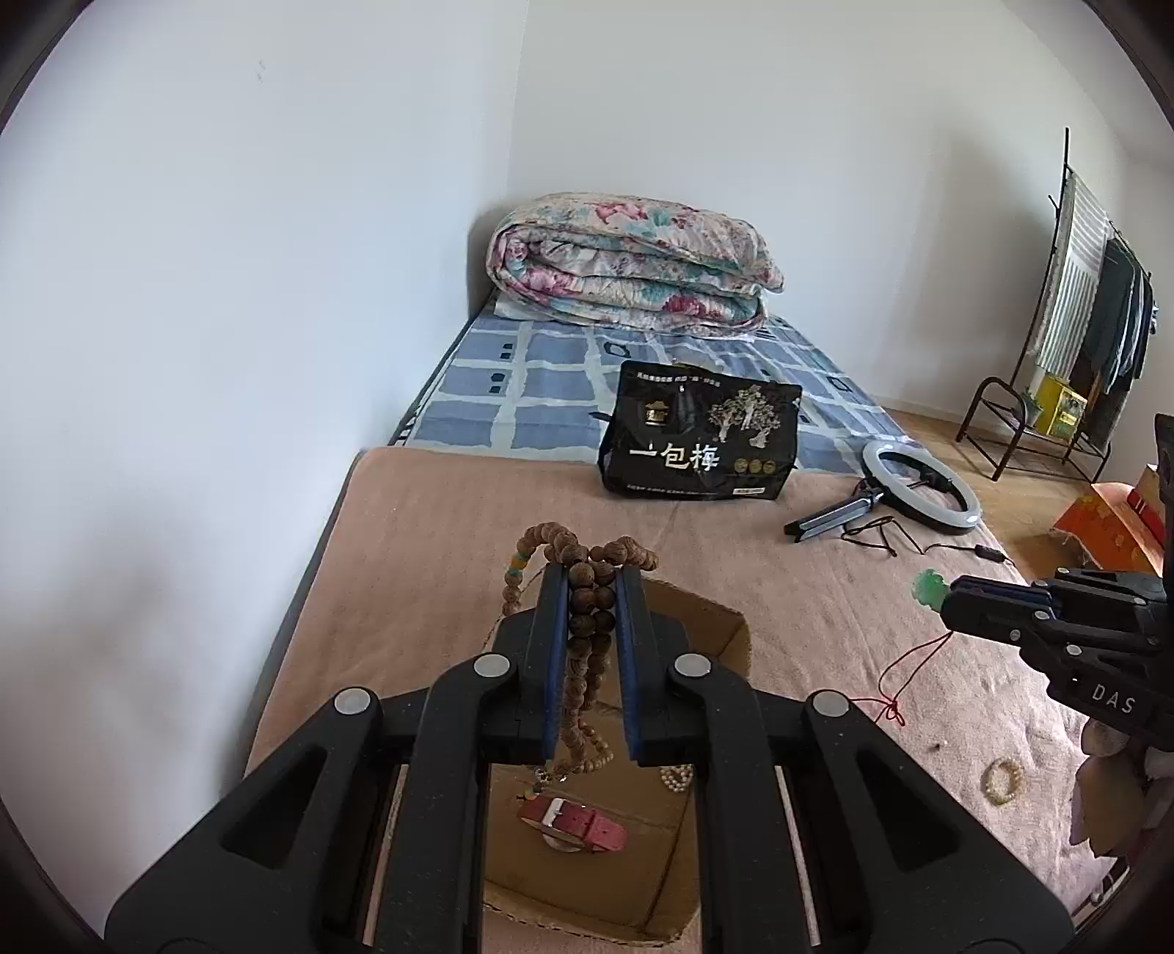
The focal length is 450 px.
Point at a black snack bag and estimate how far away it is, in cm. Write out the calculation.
Position in the image: (687, 432)
Edges: (693, 497), (706, 369)
Apparent span = √((706 - 693)² + (497 - 369)²) = 129 px
Real span ≈ 15.0 cm
Distance = focal length × real span / apparent span = 450 × 15.0 / 129 = 52.3 cm
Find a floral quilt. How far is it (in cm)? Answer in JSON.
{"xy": [580, 256], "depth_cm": 98.2}
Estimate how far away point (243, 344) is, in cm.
25.8
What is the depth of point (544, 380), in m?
0.799
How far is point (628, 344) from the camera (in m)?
0.997
